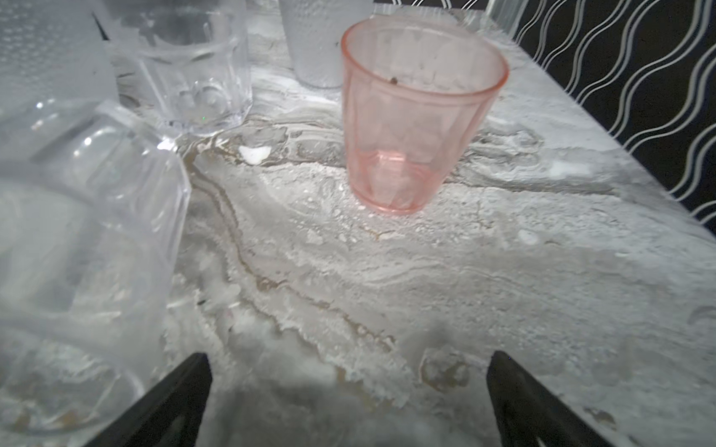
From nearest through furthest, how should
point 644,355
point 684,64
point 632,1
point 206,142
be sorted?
1. point 644,355
2. point 206,142
3. point 684,64
4. point 632,1

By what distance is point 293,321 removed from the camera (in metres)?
0.125

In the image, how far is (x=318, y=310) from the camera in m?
0.130

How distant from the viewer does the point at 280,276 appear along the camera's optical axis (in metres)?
0.137

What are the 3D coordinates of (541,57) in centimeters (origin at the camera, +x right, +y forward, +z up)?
(25.9, 39.8, 22.0)

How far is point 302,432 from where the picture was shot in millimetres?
104

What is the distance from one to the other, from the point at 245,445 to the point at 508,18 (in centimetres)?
58.7

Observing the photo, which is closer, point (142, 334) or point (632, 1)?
point (142, 334)

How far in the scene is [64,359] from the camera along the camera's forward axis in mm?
107

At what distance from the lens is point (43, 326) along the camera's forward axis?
0.370 ft

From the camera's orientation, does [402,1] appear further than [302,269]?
Yes

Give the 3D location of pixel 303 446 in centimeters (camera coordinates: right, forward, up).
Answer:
(-1.9, 10.2, -7.2)

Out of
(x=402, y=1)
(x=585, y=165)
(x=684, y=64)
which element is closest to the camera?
(x=585, y=165)

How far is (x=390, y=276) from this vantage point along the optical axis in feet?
0.473

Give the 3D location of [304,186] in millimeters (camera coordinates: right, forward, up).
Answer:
(-34, 173, 22)

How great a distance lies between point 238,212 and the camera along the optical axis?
0.512 feet

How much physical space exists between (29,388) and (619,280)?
0.268 metres

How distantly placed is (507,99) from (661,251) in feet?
0.522

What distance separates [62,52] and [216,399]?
0.196 m

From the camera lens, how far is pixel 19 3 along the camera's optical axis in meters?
0.126

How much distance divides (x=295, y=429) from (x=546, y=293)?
0.430 ft

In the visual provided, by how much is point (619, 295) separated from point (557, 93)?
21.4 centimetres

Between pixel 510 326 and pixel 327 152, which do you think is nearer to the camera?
pixel 510 326
